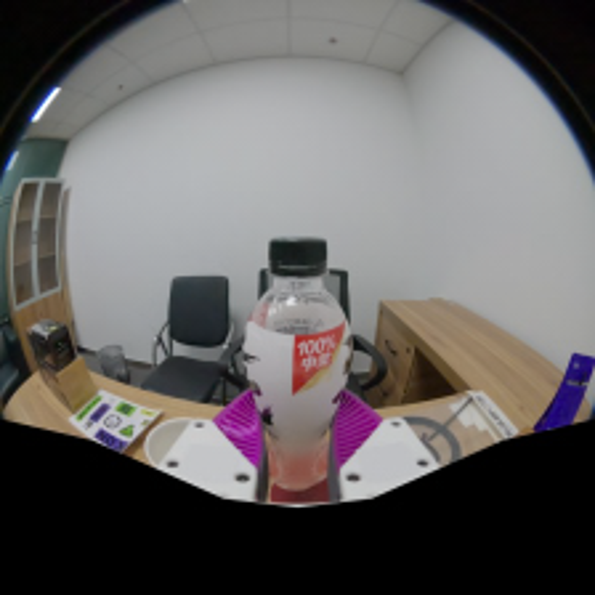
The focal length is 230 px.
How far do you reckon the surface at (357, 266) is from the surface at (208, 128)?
Roughly 1.39 metres
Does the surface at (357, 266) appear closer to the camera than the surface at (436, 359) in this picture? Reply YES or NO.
NO
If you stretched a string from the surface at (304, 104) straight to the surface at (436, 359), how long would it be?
Roughly 1.62 metres
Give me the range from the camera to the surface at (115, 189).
Roughly 1.25 metres
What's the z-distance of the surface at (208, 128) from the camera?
Roughly 1.18 metres
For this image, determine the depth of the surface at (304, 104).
Roughly 1.15 metres
